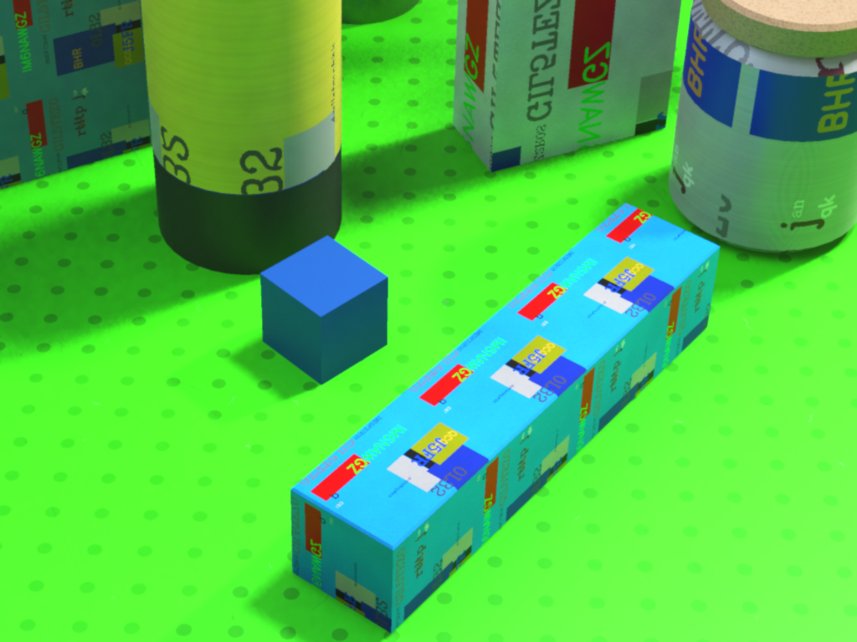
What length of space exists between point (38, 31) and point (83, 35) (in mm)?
20

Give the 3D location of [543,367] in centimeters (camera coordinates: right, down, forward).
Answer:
(4.0, 1.6, 70.0)

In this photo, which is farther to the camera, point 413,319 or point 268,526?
point 413,319

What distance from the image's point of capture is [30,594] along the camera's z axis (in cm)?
66.9

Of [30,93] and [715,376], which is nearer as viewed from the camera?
[715,376]

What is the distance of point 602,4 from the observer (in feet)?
2.702

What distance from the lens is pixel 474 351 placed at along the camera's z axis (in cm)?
70.5

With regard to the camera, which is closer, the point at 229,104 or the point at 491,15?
the point at 229,104

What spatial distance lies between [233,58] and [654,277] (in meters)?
0.176

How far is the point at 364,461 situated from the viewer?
0.662 m

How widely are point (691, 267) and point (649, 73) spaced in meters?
0.145

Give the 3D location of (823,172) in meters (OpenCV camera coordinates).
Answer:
(0.157, -0.059, 0.788)

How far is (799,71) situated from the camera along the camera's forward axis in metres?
0.756

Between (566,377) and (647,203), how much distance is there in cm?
16.8

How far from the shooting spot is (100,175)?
847mm

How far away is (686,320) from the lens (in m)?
0.760

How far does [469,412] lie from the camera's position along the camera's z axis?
68.1 cm

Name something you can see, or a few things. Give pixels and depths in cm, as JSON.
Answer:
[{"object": "box", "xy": [499, 416], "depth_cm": 68.0}]
